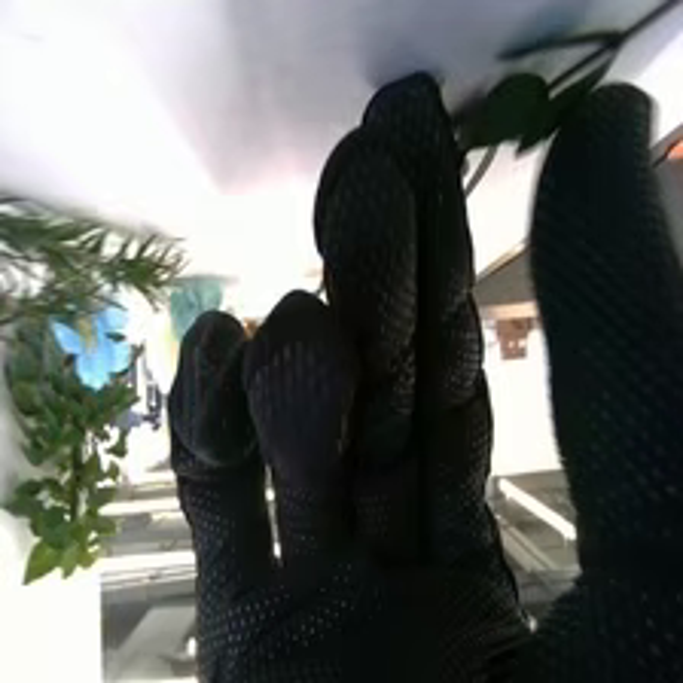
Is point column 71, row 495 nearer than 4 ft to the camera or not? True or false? false
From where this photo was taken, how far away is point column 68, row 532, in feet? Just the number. 9.2
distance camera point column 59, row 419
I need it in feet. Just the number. 8.8
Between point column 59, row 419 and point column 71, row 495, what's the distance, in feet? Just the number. 1.3
